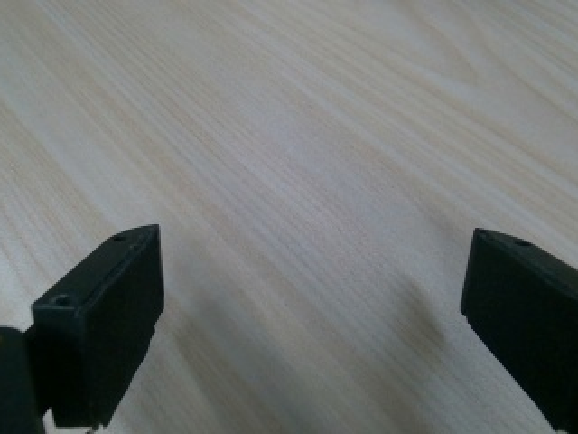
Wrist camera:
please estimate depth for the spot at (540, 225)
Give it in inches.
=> Roughly 5.2 inches.
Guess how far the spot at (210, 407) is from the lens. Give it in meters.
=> Looks like 0.104 meters.
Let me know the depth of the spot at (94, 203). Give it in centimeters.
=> About 12.3 centimeters from the camera.
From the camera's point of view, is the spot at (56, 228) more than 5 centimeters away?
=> Yes.
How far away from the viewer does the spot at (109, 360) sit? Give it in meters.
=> Its depth is about 0.067 meters.
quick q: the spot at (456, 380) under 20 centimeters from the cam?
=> Yes.
